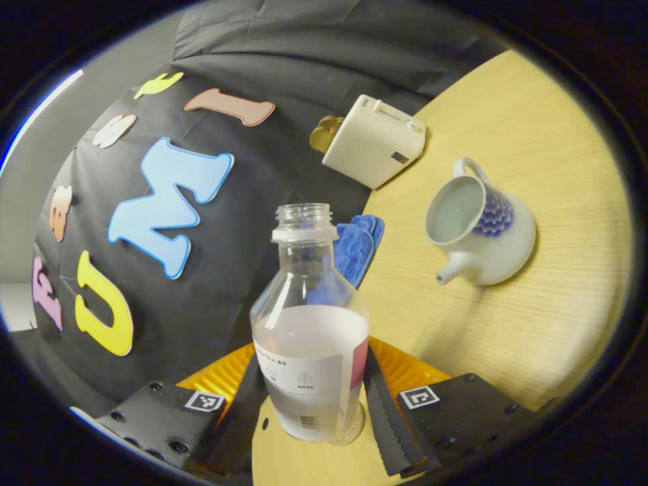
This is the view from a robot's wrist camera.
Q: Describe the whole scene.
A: A gripper holds a clear bottle with a label over a light wooden table. A white teapot with a blue pattern, a white boxy object and a blue cloth are on the table. Colourful letters are attached to a black fabric backdrop on the left.
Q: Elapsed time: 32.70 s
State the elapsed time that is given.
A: 32.70 s
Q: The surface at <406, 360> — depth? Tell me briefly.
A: Depth: 8.6 cm.
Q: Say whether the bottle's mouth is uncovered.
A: Yes, the bottle has no cap on it.
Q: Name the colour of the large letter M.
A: Light blue.
